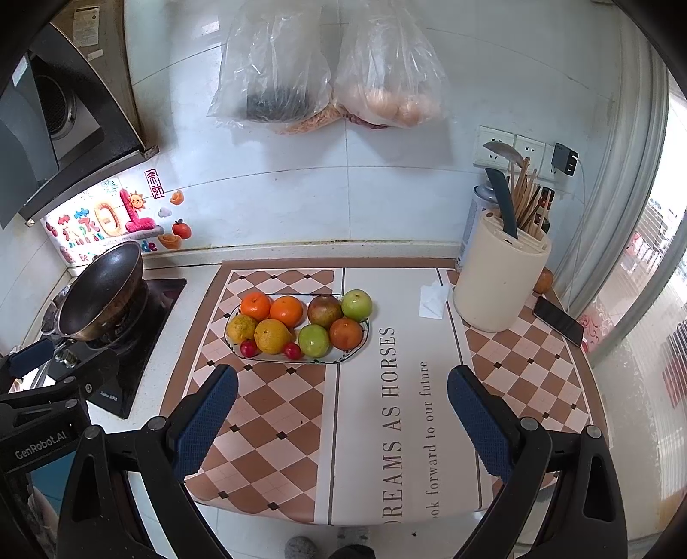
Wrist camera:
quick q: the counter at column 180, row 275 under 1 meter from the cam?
Yes
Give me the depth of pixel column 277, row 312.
~0.477 meters
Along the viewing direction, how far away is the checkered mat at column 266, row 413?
~0.394 meters
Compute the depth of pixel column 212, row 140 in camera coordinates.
~0.436 meters
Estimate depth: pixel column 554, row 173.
~0.421 meters
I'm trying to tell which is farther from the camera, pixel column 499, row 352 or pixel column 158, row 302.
Pixel column 158, row 302
